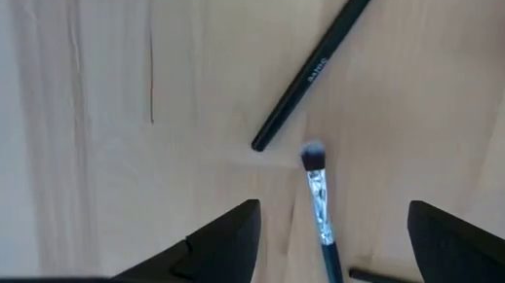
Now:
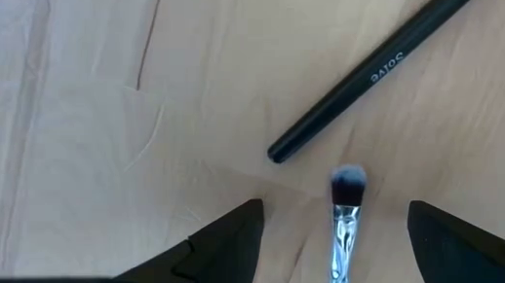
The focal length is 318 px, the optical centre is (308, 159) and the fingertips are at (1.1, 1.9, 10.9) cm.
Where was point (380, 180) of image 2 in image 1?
[336, 144]
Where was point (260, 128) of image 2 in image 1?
[242, 129]
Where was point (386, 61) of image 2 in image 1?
[315, 66]
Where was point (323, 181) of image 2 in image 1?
[295, 157]
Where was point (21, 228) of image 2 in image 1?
[98, 233]
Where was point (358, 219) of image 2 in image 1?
[326, 177]
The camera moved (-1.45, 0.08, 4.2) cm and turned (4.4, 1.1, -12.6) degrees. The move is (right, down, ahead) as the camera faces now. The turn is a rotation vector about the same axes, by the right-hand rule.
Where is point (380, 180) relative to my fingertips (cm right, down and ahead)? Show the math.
In image 1: (336, 144)
Lens distortion: small
Without the rotation = (336, 144) rotated by (-4.4, -1.1, 12.6) degrees = (330, 174)
Shift in x = 330 − 380 = -50 px
Pixels from centre = 330 − 308 = 22 px
Depth = (focal length × move right − pixels from centre × move ahead) ÷ shift = (318 × (-1.45) − 22 × 4.2) ÷ (-50) = (-461.1 − 92.4) ÷ (-50) = -553.5 ÷ (-50) = 11.1 cm
Right of the camera = (x − centre x) × depth ÷ focal length = (380 − 308) × 11.1 ÷ 318 = 2.5 cm
Down from the camera = (y − centre y) × depth ÷ focal length = (180 − 159) × 11.1 ÷ 318 = 0.7 cm
Offset = (right, down, depth) − fingertips = (2.5, 0.7, 11.1) − (1.1, 1.9, 10.9) = (1.4, -1.2, 0.2) cm
Between the fingers? maybe
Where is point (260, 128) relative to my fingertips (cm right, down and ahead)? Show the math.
In image 1: (242, 129)
Lens distortion: small
Without the rotation = (242, 129) rotated by (-4.4, -1.1, 12.6) degrees = (242, 139)
Shift in x = 242 − 260 = -18 px
Pixels from centre = 242 − 308 = -66 px
Depth = (focal length × move right − pixels from centre × move ahead) ÷ shift = (318 × (-1.45) − (-66) × 4.2) ÷ (-18) = (-461.1 − (-277.2)) ÷ (-18) = -183.9 ÷ (-18) = 10.2 cm
Right of the camera = (x − centre x) × depth ÷ focal length = (260 − 308) × 10.2 ÷ 318 = -1.5 cm
Down from the camera = (y − centre y) × depth ÷ focal length = (128 − 159) × 10.2 ÷ 318 = -1.0 cm
Offset = (right, down, depth) − fingertips = (-1.5, -1.0, 10.2) − (1.1, 1.9, 10.9) = (-2.6, -2.9, -0.7) cm
Between the fingers? no
